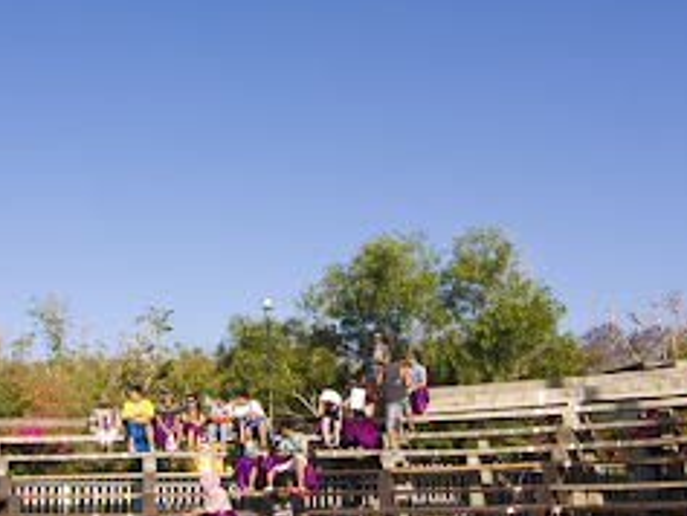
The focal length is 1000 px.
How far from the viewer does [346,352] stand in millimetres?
49247

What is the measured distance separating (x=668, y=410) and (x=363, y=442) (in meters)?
5.34

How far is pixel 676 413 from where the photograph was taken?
18.5 metres

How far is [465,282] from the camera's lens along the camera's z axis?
160ft

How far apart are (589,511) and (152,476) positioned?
20.7ft

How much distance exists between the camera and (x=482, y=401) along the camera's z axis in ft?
65.4

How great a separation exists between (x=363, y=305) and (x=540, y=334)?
9.74 meters

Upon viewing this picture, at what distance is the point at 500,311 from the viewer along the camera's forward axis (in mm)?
42138

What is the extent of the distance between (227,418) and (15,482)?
4.67 metres

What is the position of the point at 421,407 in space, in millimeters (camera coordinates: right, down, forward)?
(1356, 2723, 18342)

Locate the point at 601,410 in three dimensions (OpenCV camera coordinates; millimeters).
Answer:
(4442, 2704, 18194)

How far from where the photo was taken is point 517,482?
53.5ft

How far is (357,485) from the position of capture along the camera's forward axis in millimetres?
16224

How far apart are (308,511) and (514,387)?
6.08 m

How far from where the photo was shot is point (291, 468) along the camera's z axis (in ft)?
44.7

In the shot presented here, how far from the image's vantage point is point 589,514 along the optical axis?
46.6ft

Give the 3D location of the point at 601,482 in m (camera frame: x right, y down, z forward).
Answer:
(3.73, 3.33, 15.20)
